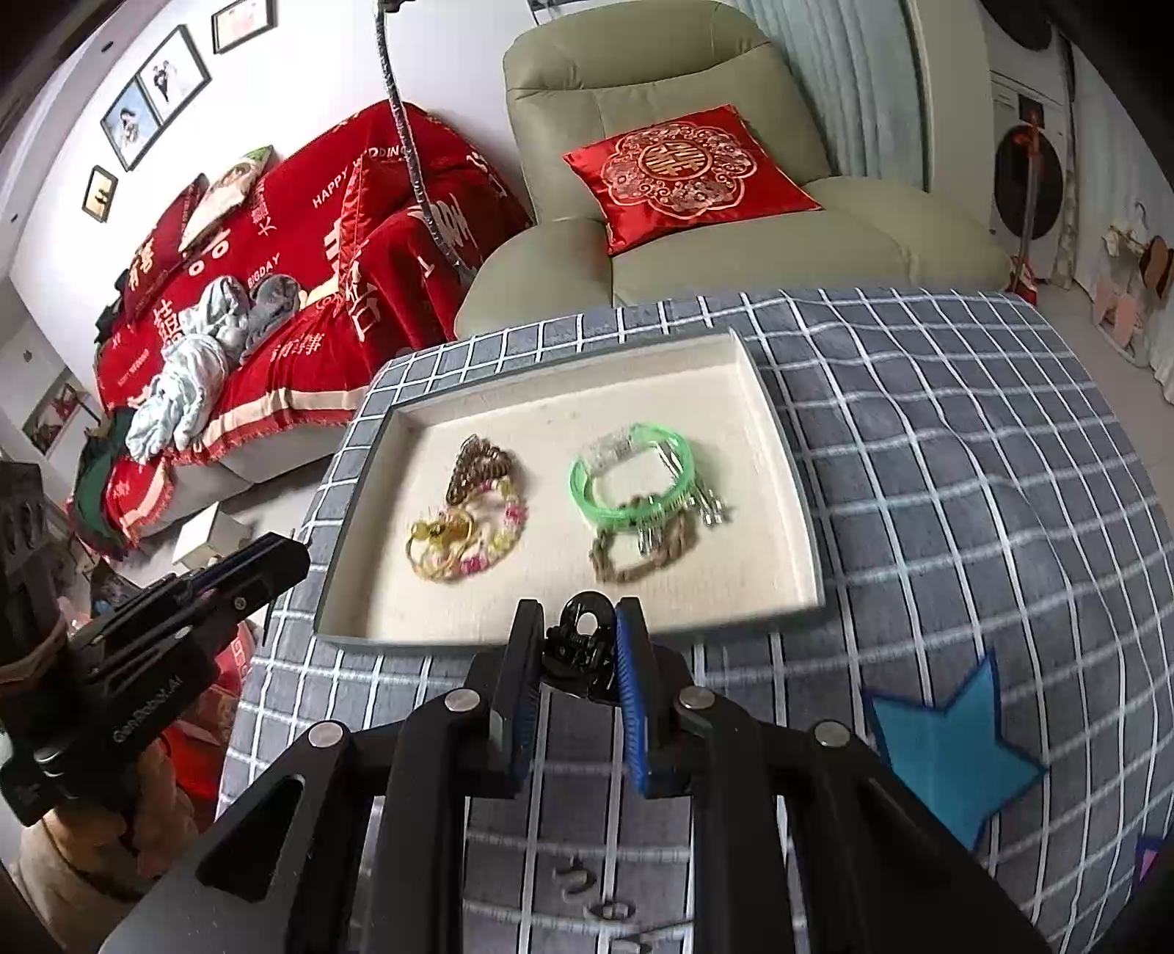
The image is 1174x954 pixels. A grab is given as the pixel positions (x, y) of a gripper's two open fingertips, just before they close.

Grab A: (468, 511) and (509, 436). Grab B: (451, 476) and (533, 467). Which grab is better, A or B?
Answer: B

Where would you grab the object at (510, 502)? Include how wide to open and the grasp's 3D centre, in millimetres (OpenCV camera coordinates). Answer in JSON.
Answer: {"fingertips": [[395, 568], [495, 511]], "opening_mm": 82, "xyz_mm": [-88, 26, 292]}

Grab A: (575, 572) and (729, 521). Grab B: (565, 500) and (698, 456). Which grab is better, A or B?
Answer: B

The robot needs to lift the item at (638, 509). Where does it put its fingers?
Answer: [[569, 517], [712, 474]]

